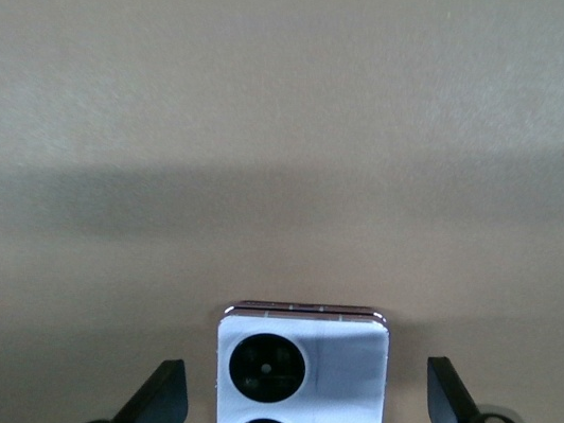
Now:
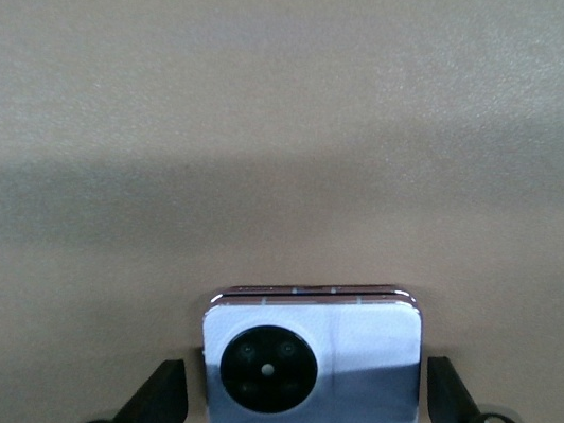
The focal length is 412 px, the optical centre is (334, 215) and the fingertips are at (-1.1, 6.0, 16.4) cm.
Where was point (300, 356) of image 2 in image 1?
[292, 359]
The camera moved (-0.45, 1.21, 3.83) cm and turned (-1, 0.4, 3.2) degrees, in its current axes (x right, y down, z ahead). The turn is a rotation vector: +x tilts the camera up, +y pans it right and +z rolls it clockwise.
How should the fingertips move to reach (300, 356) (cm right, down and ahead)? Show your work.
Match in image 1: (292, 359)
Lens distortion: small
Corrected for the turn = (292, 359) rotated by (1, -0.4, -3.2) degrees = (297, 353)
Disparity in x = 297 - 300 = -3 px, too small to triangulate
Depth by eye: about 13.4 cm
Right of the camera = (x - centre x) * depth / focal length = (300 - 334) * 13.4 / 412 = -1.1 cm
Down from the camera = (y - centre y) * depth / focal length = (356 - 215) * 13.4 / 412 = 4.6 cm
Offset = (right, down, depth) - fingertips = (-1.1, 4.6, 13.4) - (-1.1, 6.0, 16.4) = (0.0, -1.4, -3.0) cm
Would closing now pinch that exact spot? maybe
